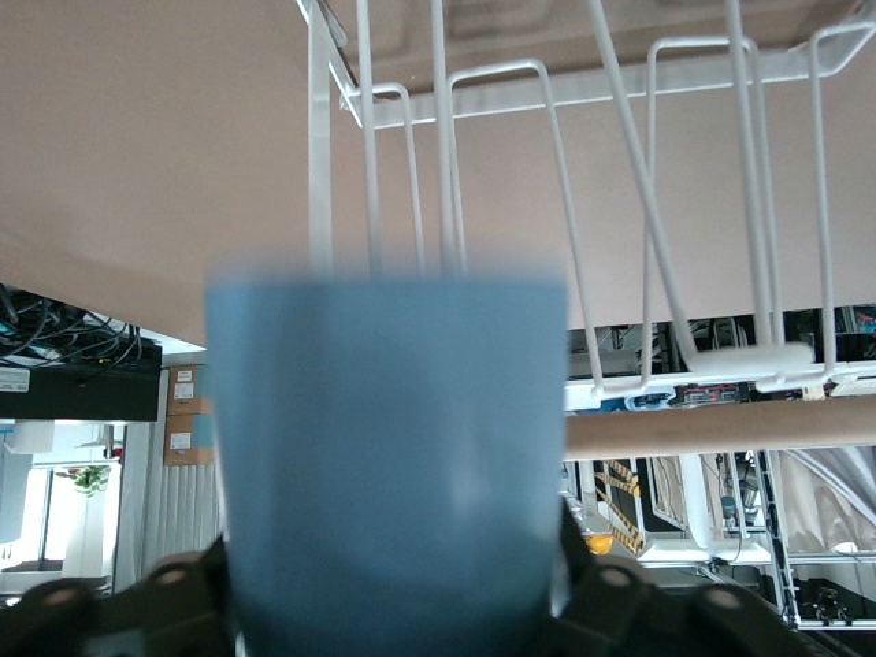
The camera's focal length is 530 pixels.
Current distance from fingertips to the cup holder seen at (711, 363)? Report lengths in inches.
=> roughly 4.0 inches
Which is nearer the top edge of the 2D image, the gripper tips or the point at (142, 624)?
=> the gripper tips
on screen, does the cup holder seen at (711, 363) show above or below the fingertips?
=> above
